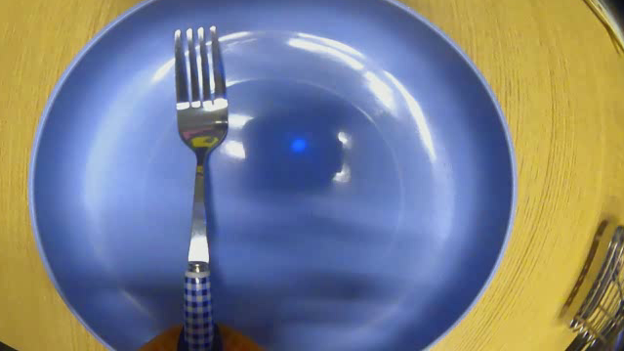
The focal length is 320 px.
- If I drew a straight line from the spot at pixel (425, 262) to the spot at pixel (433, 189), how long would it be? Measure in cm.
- approximately 4.0 centimetres
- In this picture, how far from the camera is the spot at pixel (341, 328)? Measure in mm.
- approximately 140 millimetres
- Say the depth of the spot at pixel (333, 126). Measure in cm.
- approximately 14.3 centimetres
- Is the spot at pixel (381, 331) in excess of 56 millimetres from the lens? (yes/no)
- yes
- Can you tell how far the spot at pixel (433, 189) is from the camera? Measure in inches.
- approximately 5.9 inches
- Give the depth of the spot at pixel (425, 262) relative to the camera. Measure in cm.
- approximately 14.7 centimetres
